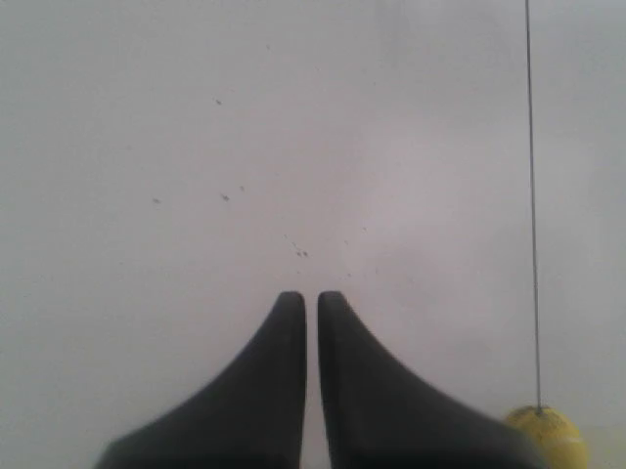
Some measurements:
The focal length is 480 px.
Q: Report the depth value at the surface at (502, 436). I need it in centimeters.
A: 5.6 cm
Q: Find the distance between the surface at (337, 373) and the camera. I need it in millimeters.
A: 79 mm
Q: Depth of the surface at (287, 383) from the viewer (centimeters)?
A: 7.5 cm
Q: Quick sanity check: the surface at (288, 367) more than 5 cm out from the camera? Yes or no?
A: yes
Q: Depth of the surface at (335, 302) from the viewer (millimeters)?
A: 105 mm
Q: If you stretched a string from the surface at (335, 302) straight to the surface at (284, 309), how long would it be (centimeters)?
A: 1.2 cm
